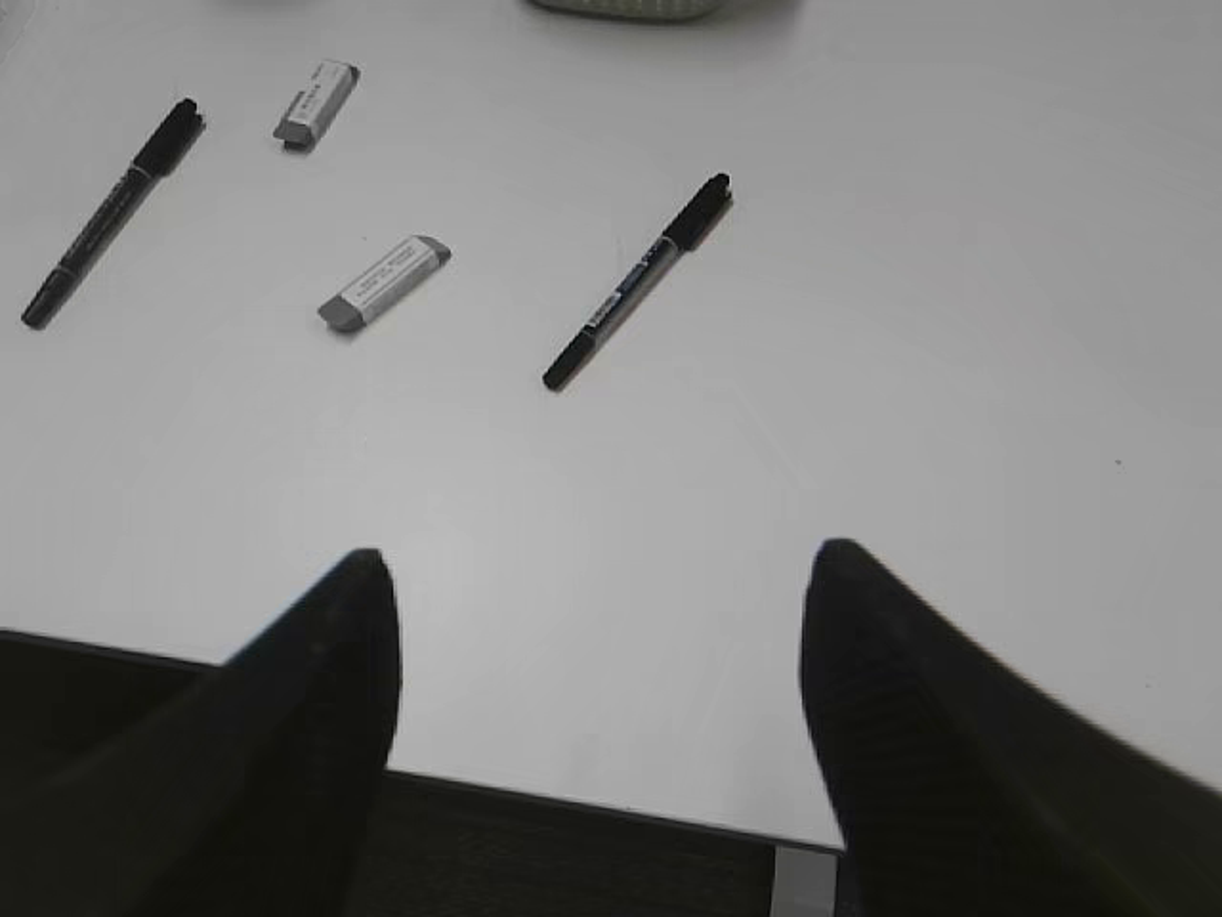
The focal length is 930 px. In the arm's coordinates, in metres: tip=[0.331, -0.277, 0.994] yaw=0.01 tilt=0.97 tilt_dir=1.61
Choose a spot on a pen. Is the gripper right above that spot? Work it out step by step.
Pen: pixel (640, 281)
Going straight down, the gripper lands at: (626, 843)
Gap right in the picture ~ 0.012 m
Gap up in the picture ~ 0.224 m
Picture right, in the arm's axes = (cos(yaw), sin(yaw)) = (cos(0.01), sin(0.01)) = (1.000, 0.010)
Picture up, in the arm's axes = (-sin(yaw), cos(yaw)) = (-0.010, 1.000)
Move = gap right * picture right + gap up * picture up = 0.012 * (1.000, 0.010) + 0.224 * (-0.010, 1.000) = (0.010, 0.224) m
Goal = tip + move = (0.331, -0.277) + (0.010, 0.224) = (0.341, -0.053) m
Length of the move = sqrt(0.010**2 + 0.224**2) = 0.224 m
Lined up (within 0.02 m)? 0.224 >= 0.02, so no
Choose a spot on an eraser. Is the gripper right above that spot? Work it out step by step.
Eraser: pixel (384, 281)
Going straight down, the gripper lands at: (626, 843)
Gap right in the picture ~ -0.099 m
Gap up in the picture ~ 0.225 m
Picture right, in the arm's axes = (cos(yaw), sin(yaw)) = (cos(0.01), sin(0.01)) = (1.000, 0.010)
Picture up, in the arm's axes = (-sin(yaw), cos(yaw)) = (-0.010, 1.000)
Move = gap right * picture right + gap up * picture up = -0.099 * (1.000, 0.010) + 0.225 * (-0.010, 1.000) = (-0.101, 0.224) m
Goal = tip + move = (0.331, -0.277) + (-0.101, 0.224) = (0.230, -0.053) m
Length of the move = sqrt((-0.101)**2 + 0.224**2) = 0.246 m
Lined up (within 0.02 m)? 0.246 >= 0.02, so no
